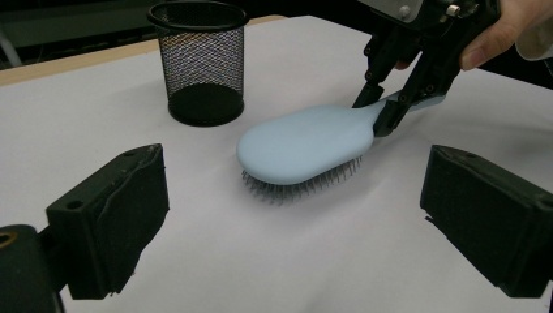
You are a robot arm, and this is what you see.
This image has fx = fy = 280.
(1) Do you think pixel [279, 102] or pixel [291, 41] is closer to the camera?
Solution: pixel [279, 102]
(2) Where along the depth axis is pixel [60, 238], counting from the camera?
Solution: 6.1cm
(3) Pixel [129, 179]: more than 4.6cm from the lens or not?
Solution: yes
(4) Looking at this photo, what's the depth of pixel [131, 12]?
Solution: 150.0cm
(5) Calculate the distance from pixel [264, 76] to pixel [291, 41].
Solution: 15.2cm
